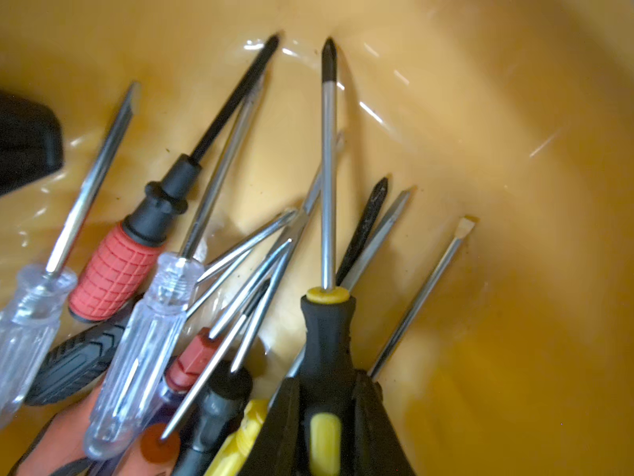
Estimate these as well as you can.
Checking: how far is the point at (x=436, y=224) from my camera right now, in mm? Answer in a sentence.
The point at (x=436, y=224) is at a depth of 97 mm.
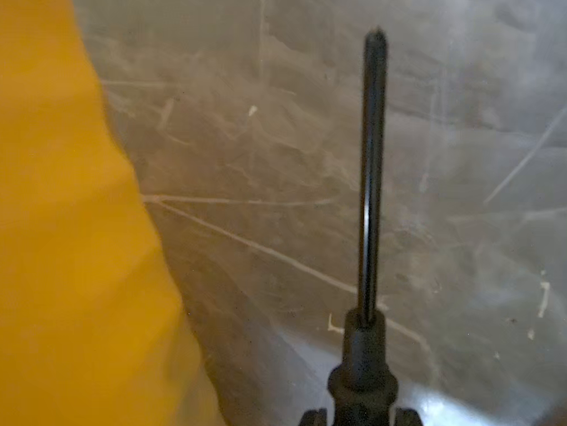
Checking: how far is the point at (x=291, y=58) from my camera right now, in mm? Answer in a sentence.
The point at (x=291, y=58) is at a depth of 109 mm.
